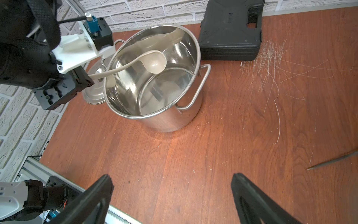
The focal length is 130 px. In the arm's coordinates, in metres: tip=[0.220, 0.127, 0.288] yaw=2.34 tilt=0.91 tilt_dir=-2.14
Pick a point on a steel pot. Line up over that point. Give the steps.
Steel pot: pixel (197, 58)
Where the gripper would land: (202, 173)
Gap right in the picture: about 0.020 m, after correcting for the viewing angle (in raw pixels, the point is left of the landing spot)
Gap up in the picture: about 0.216 m
Picture right, in the arm's axes = (cos(yaw), sin(yaw)) = (cos(2.34), sin(2.34)) = (-0.696, 0.718)
Picture up, in the arm's axes = (-sin(yaw), cos(yaw)) = (-0.718, -0.696)
Move = gap right * picture right + gap up * picture up = 0.020 * (-0.696, 0.718) + 0.216 * (-0.718, -0.696) = (-0.169, -0.136) m
Goal = tip + move = (0.220, 0.127) + (-0.169, -0.136) = (0.051, -0.009) m
Length of the move = sqrt((-0.169)^2 + (-0.136)^2) = 0.217 m
Lined up to begin with (within 0.02 m)? 0.217 >= 0.02, so no
